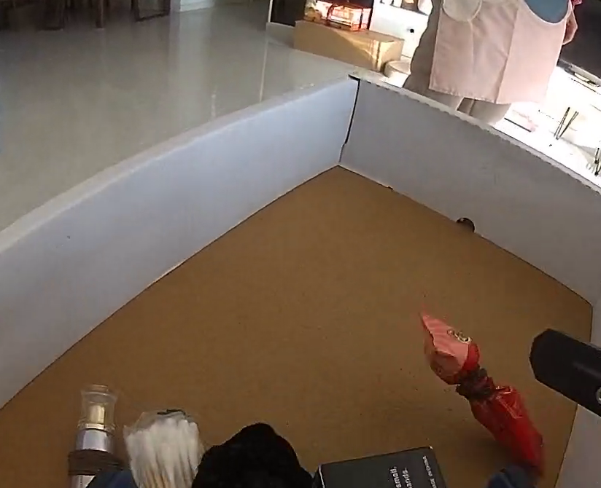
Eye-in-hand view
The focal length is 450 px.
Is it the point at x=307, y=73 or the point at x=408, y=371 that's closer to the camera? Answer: point at x=408, y=371
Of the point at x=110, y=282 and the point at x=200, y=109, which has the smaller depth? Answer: point at x=110, y=282
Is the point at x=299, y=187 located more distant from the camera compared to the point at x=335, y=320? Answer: yes
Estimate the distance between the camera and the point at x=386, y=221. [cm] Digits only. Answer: 39.6
